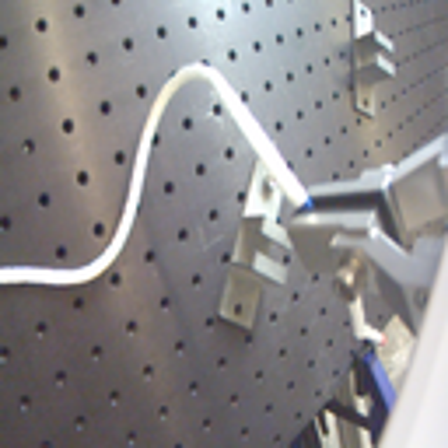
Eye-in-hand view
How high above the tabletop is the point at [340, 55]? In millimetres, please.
0

